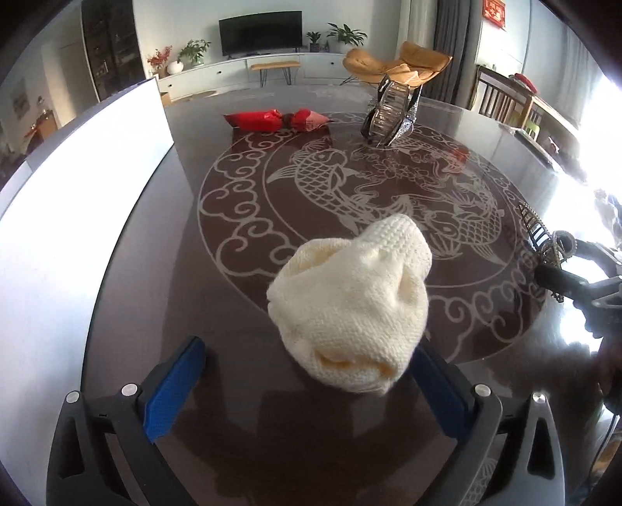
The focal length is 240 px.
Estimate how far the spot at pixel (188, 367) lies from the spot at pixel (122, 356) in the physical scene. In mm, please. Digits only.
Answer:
94
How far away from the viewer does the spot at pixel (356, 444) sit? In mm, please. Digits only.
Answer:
119
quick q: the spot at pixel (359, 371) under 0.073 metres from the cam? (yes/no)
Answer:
no
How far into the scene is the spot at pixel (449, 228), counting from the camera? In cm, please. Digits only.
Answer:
22.1
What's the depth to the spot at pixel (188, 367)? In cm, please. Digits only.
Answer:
11.2
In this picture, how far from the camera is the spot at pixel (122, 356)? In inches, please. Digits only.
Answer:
5.6
